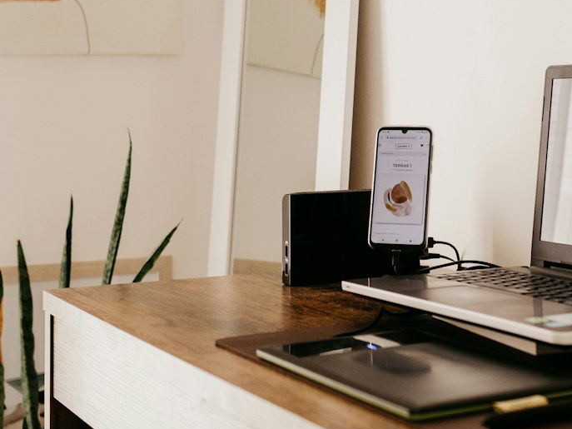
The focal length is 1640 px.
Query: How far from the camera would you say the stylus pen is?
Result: 4.5 feet
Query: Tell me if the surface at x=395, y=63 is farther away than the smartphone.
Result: yes
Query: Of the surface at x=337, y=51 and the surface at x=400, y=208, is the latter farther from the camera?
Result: no
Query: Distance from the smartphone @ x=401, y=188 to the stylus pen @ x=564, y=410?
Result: 2.5 feet
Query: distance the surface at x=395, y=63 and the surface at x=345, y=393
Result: 3.5 feet
